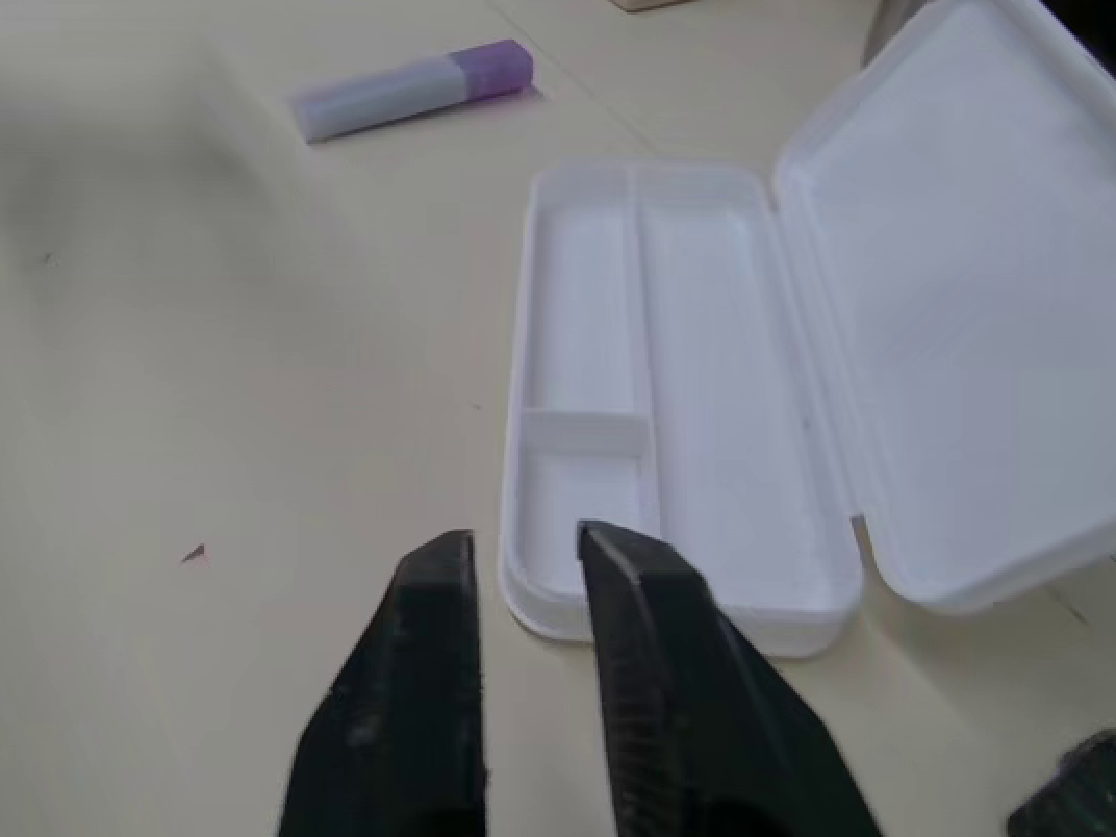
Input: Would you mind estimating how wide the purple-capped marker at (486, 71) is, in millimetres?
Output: 23 millimetres
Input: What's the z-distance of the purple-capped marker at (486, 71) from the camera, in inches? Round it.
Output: 15 inches
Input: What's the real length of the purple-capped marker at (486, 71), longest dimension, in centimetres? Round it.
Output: 11 centimetres
